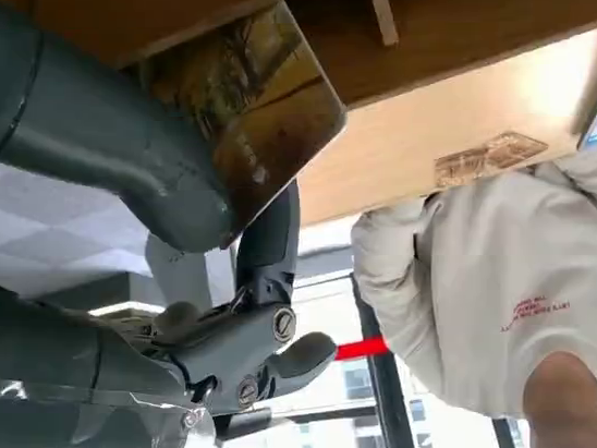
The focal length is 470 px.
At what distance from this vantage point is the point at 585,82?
1.363 feet

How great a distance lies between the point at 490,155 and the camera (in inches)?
21.19

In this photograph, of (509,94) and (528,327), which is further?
(528,327)

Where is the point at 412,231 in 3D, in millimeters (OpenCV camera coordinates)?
(211, 14, 915)

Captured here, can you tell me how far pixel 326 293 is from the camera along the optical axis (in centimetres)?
400.6

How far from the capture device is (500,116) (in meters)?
0.449

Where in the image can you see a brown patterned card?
[265,111]

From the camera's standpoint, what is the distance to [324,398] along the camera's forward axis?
148.26 inches

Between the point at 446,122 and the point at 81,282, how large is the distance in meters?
3.377

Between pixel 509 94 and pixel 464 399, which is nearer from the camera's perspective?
pixel 509 94

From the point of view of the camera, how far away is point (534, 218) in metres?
0.874

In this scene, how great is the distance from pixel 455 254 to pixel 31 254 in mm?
2510

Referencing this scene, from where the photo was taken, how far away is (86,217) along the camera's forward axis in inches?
89.05

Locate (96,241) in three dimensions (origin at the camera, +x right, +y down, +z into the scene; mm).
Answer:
(-1166, 100, 2606)

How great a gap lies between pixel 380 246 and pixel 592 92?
0.514 meters

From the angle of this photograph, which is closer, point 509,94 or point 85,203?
point 509,94

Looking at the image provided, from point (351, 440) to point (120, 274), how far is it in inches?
83.34

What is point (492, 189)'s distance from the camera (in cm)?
88.0
